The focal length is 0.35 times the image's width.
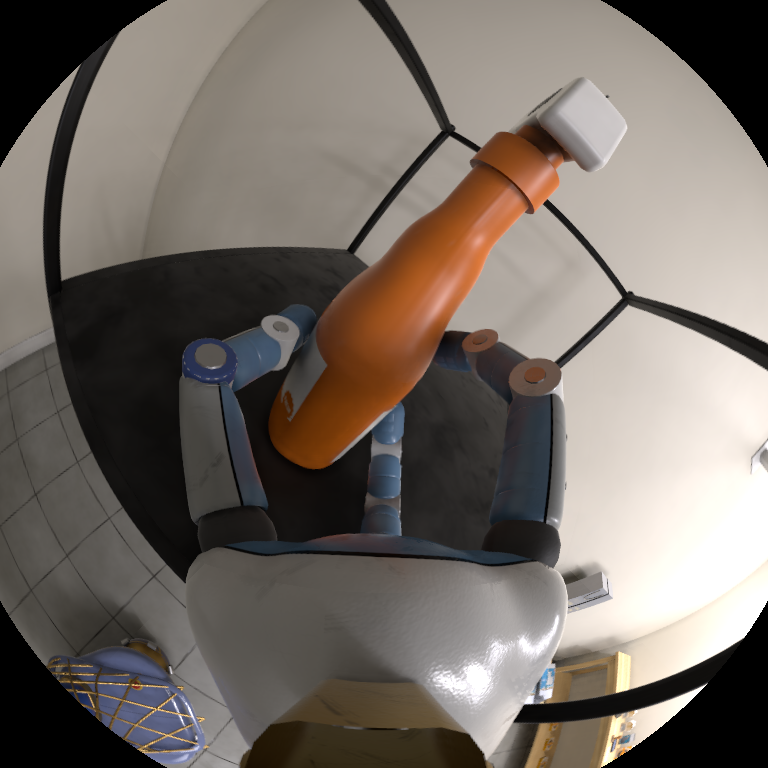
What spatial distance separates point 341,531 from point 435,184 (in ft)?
1.91

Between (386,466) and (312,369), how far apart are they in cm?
6.7

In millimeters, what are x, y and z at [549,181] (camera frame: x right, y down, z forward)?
(60, -73, 63)

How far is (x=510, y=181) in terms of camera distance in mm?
67

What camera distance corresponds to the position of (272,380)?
0.539 feet

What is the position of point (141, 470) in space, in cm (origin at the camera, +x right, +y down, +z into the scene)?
(-11.0, 3.9, 8.0)

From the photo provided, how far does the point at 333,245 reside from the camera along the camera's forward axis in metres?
0.56

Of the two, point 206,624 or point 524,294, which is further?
point 524,294

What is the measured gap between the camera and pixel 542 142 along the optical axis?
0.06 m

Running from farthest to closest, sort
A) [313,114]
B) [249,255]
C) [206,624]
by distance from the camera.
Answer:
[313,114] > [249,255] > [206,624]

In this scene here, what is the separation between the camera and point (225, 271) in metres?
0.20

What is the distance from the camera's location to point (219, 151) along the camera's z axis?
54.5 centimetres

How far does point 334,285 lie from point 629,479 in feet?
2.79

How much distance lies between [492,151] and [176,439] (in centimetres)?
18.3

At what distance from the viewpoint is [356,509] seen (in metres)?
0.14

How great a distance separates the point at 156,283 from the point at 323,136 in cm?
61.8

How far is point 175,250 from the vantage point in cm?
80.6

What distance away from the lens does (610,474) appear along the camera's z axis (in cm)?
50.0

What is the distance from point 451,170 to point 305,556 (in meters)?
0.60

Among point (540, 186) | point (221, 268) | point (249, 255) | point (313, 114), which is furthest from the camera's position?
point (313, 114)

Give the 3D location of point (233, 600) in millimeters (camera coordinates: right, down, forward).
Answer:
(-23, 32, 26)

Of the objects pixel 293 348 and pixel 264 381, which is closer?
pixel 293 348

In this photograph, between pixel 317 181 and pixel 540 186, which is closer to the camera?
pixel 540 186
